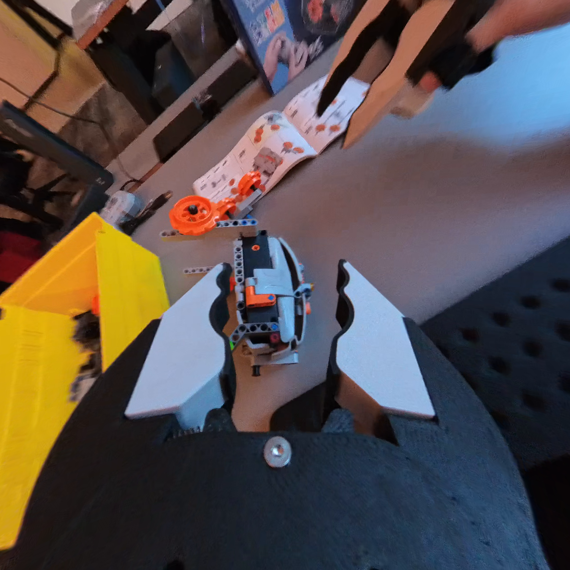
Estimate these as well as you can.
(1) Q: distance between the surface at <112, 113> and the surface at <383, 360>?
[A] 8.62 meters
[B] 18.85 meters
[C] 3.94 meters
Solution: [C]
(2) how far the surface at <45, 178> from the surface at <143, 295>
[A] 6.81 meters
[B] 4.17 meters
[C] 2.55 meters
Solution: [B]
(3) whether the surface at <45, 178> is farther from the viewer than the surface at <166, 327>
[A] No
[B] Yes
Solution: [B]
(4) How far does the surface at <45, 164> lie from the point of view of this shot?
[A] 3.18 meters
[B] 6.73 meters
Solution: [A]
(5) How far does the surface at <56, 196> lie from the point of view of this shot?
[A] 1.67 meters
[B] 2.34 meters
Solution: [B]
